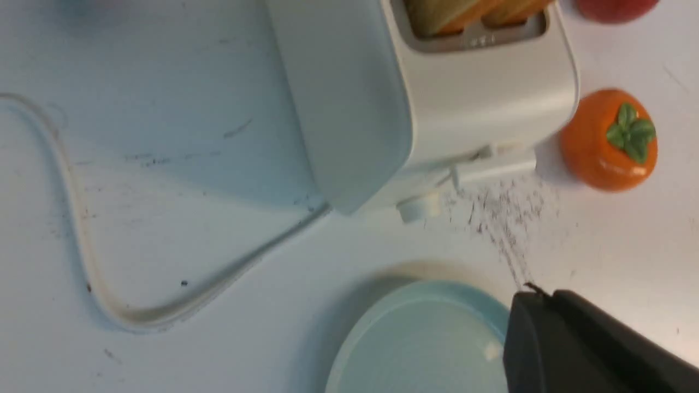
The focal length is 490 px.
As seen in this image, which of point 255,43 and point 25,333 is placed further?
point 255,43

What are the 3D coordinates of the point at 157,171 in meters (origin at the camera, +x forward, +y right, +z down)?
(0.353, -0.139, -0.022)

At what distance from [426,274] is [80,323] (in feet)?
0.829

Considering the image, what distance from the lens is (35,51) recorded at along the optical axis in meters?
0.343

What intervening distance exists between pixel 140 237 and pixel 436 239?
9.02 inches

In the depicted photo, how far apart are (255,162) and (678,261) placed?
1.405 feet

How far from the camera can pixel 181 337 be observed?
0.337m

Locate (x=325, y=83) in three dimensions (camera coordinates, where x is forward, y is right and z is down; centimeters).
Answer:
(31.2, -1.7, -7.6)

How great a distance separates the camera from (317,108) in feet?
1.091

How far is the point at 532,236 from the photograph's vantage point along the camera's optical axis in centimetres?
44.7

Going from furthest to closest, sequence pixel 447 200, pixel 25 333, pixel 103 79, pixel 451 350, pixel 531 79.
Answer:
pixel 447 200 → pixel 451 350 → pixel 103 79 → pixel 25 333 → pixel 531 79

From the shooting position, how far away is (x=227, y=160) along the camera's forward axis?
0.371 metres

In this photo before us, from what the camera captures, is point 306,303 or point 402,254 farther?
point 402,254

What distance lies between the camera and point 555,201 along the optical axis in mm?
463

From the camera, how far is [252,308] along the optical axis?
356 mm

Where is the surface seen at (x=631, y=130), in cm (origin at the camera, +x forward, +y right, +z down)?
(43.1, 24.3, -6.3)

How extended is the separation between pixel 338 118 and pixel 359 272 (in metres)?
0.135

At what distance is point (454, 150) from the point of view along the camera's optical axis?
10.16 inches

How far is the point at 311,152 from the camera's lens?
14.35 inches

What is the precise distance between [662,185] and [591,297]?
6.15 inches

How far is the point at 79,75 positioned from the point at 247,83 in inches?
4.58

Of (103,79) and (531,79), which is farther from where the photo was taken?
(103,79)

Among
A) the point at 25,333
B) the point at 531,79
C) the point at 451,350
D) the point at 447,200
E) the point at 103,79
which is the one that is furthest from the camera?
the point at 447,200
